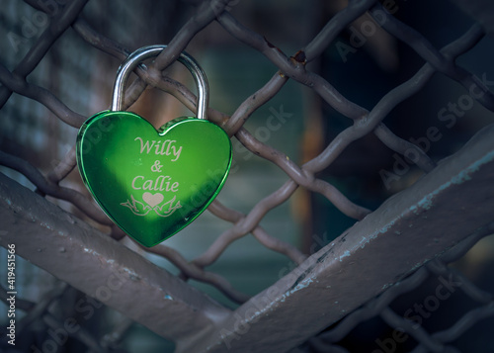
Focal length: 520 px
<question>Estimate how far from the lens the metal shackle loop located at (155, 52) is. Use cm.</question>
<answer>The metal shackle loop located at (155, 52) has a depth from the camera of 19.4 cm.</answer>
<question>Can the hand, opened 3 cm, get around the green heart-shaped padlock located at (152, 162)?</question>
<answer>no</answer>
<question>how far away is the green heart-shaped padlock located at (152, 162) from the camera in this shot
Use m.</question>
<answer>In camera coordinates, the green heart-shaped padlock located at (152, 162) has a depth of 0.188 m.</answer>
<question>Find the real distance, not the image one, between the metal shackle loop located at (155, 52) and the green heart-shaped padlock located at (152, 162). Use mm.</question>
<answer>The direct distance between the metal shackle loop located at (155, 52) and the green heart-shaped padlock located at (152, 162) works out to 41 mm.</answer>
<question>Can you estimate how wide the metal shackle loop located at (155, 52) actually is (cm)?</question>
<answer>From the image, the width of the metal shackle loop located at (155, 52) is estimated at 3.3 cm.</answer>
